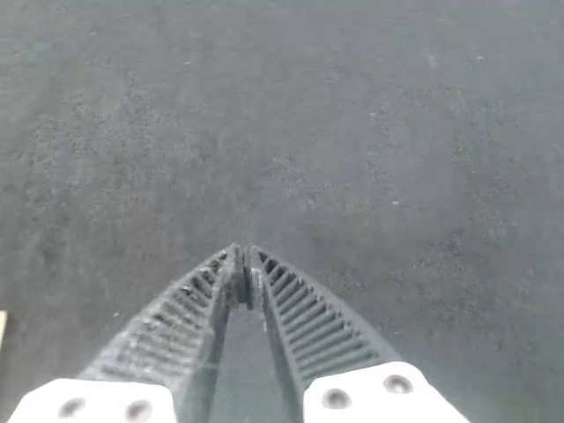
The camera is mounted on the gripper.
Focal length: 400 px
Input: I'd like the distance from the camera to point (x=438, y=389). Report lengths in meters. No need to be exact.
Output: Depth: 0.17 meters.
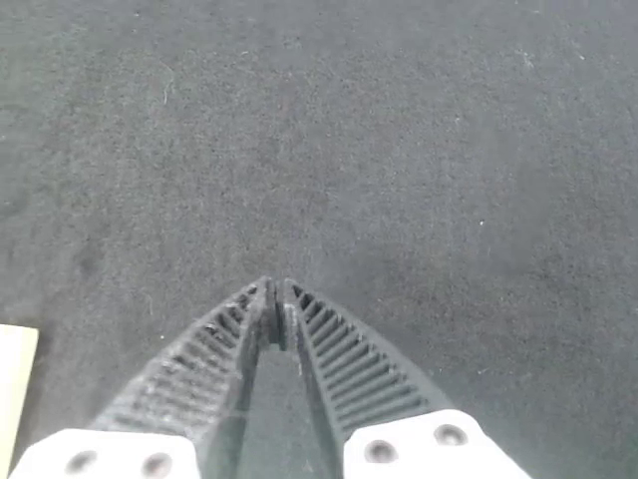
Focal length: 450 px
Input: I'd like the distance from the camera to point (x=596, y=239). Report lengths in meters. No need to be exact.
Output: Depth: 0.19 meters.
